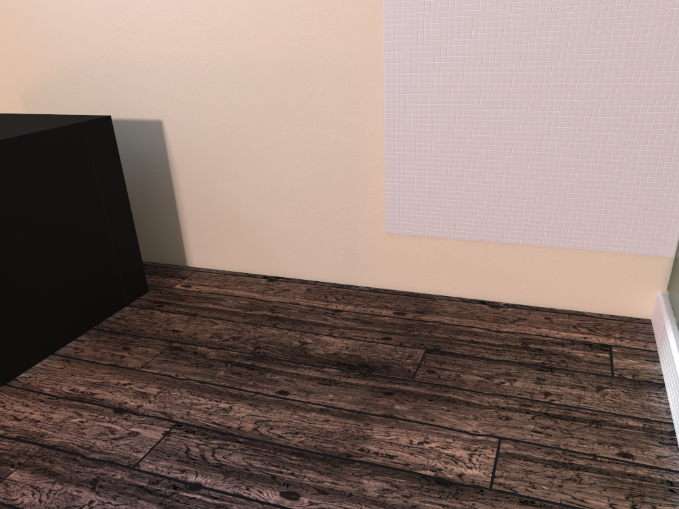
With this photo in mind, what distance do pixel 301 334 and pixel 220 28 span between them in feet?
4.08

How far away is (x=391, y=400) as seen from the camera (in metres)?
1.84

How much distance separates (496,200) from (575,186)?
0.93ft

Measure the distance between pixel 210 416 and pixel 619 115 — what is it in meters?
1.65

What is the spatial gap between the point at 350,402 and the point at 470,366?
0.44 m

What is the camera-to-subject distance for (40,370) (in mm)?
2073

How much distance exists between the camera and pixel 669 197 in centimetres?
206

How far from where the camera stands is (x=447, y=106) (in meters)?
2.20

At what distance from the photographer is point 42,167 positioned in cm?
205

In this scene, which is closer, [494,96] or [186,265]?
[494,96]

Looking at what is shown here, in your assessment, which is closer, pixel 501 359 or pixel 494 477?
pixel 494 477

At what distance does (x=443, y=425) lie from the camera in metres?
1.72

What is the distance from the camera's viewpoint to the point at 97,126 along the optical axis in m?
2.28

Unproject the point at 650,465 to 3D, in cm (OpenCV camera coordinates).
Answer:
(81, 55, 154)

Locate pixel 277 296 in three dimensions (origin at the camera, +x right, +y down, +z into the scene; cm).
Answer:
(-27, 18, 257)

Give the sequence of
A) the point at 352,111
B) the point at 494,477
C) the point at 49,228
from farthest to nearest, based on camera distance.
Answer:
the point at 352,111, the point at 49,228, the point at 494,477

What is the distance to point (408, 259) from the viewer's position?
2504mm

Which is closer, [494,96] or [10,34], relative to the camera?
[494,96]

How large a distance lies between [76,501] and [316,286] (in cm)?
138

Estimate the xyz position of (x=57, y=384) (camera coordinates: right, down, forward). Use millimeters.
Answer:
(-941, 434, 1986)

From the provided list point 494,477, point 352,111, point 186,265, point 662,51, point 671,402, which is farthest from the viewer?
point 186,265

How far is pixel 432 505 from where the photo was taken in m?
1.44

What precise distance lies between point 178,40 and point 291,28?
19.8 inches
